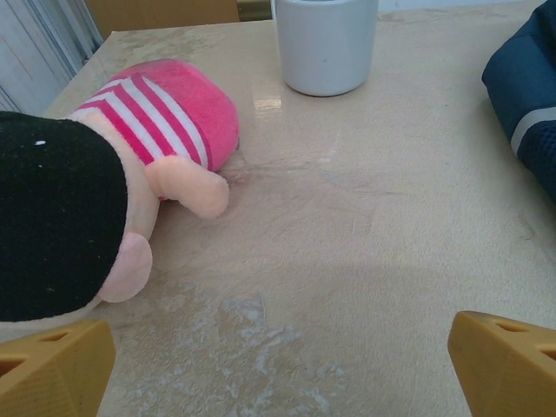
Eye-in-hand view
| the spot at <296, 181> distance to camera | 221 millimetres. |
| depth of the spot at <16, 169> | 122 millimetres. |
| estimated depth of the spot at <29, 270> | 121 millimetres. |
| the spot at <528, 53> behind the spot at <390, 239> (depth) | 30 millimetres. |
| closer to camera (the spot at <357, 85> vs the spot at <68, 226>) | The spot at <68, 226>. |
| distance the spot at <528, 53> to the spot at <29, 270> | 294 millimetres. |
